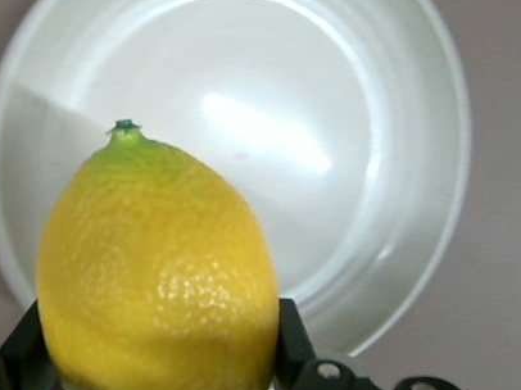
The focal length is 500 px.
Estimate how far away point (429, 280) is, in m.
0.24
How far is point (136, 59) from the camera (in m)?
0.19
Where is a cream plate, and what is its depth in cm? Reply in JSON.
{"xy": [266, 44], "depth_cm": 19.6}
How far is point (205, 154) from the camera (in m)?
0.20
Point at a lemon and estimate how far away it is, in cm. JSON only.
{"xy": [158, 300], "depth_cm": 10.6}
